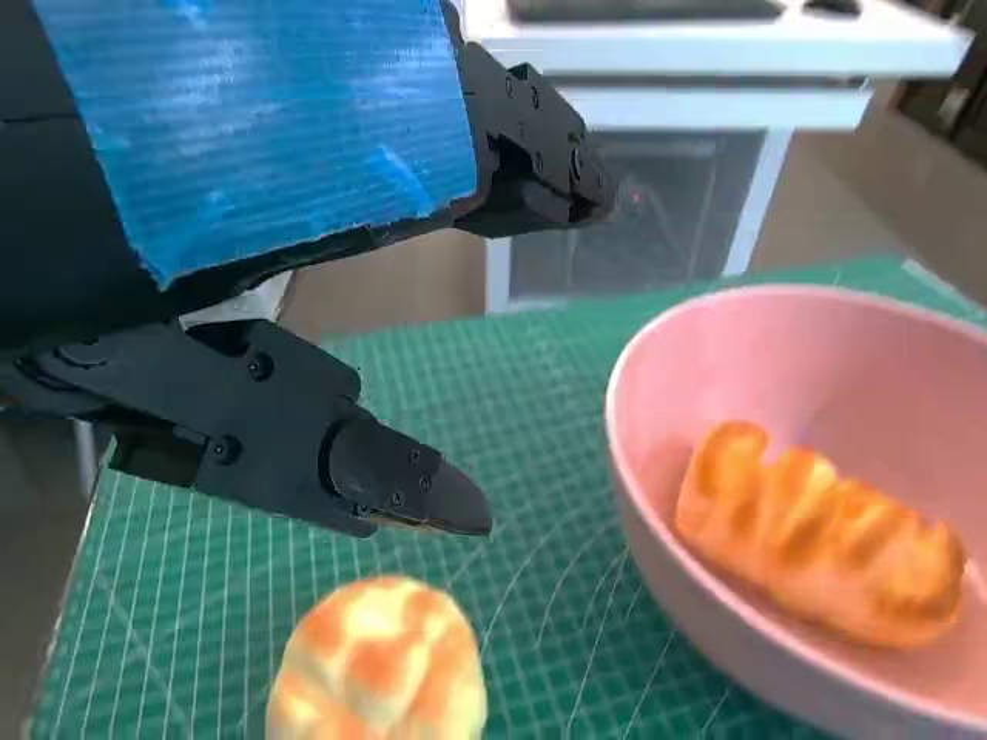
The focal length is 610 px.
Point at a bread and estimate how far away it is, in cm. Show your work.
Position in the image: (841, 554)
Edge pixels: (785, 608), (855, 481)
Size in the image = √((855 − 785)² + (608 − 481)²) = 145 px
Real size ≈ 6.0 cm
Depth = focal length × real size ÷ size in the image = 610 × 6.0 ÷ 145 = 25.2 cm
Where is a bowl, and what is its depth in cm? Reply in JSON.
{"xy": [872, 381], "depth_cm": 28.9}
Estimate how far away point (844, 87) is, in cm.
94.1
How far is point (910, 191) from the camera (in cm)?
228.5
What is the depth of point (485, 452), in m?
0.33
